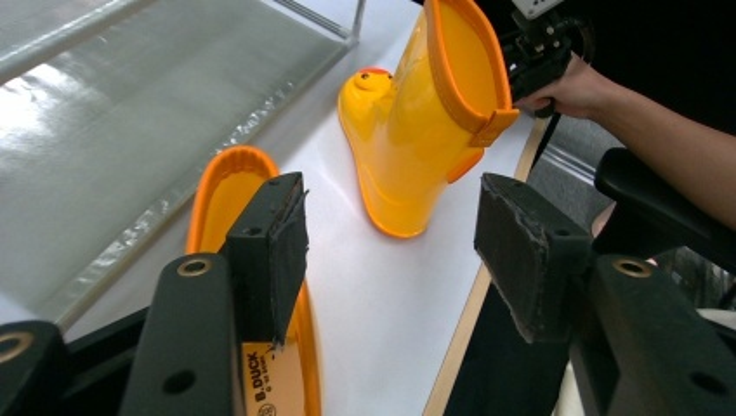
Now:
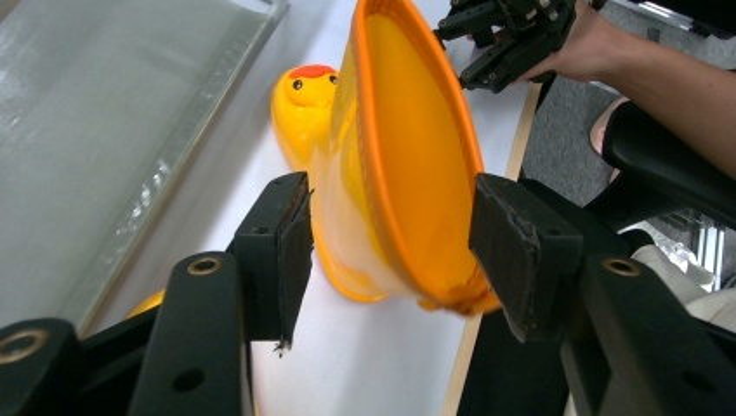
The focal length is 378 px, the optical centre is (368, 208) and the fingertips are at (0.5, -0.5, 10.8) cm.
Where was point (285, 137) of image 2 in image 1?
[349, 112]
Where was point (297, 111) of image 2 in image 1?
[362, 94]
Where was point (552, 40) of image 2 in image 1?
[555, 68]
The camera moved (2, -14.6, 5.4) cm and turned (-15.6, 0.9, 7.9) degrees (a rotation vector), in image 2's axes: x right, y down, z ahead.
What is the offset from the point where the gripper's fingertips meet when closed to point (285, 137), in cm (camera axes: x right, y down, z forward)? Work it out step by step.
Same point in image 1: (349, 112)
Lens distortion: small
Corrected for the turn = (349, 112) rotated by (15.6, -0.9, -7.9) degrees = (318, -4)
Parallax in y = -4 - 137 = -141 px
Pixels from centre = -4 - 208 = -212 px
Depth = (focal length * move down - pixels from centre * move ahead) / parallax = (378 * (-14.6) - (-212) * 5.4) / (-141) = (-5518.8 - (-1144.8)) / (-141) = -4374 / (-141) = 31.0 cm
Right of the camera = (x - centre x) * depth / focal length = (285 - 368) * 31.0 / 378 = -6.8 cm
Down from the camera = (y - centre y) * depth / focal length = (137 - 208) * 31.0 / 378 = -5.8 cm
From the fingertips = (right, down, depth) - fingertips = (-6.8, -5.8, 31.0) - (0.5, -0.5, 10.8) = (-7.3, -5.3, 20.2) cm
Would closing now pinch that exact spot? no
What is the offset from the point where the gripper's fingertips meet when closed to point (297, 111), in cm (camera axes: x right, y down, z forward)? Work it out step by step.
Same point in image 1: (362, 94)
Lens distortion: small
Corrected for the turn = (362, 94) rotated by (15.6, -0.9, -7.9) degrees = (329, -29)
Parallax in y = -29 - 111 = -140 px
Pixels from centre = -29 - 208 = -237 px
Depth = (focal length * move down - pixels from centre * move ahead) / parallax = (378 * (-14.6) - (-237) * 5.4) / (-140) = (-5518.8 - (-1279.8)) / (-140) = -4239 / (-140) = 30.3 cm
Right of the camera = (x - centre x) * depth / focal length = (297 - 368) * 30.3 / 378 = -5.7 cm
Down from the camera = (y - centre y) * depth / focal length = (111 - 208) * 30.3 / 378 = -7.8 cm
From the fingertips = (right, down, depth) - fingertips = (-5.7, -7.8, 30.3) - (0.5, -0.5, 10.8) = (-6.2, -7.3, 19.5) cm
Would closing now pinch that exact spot? no
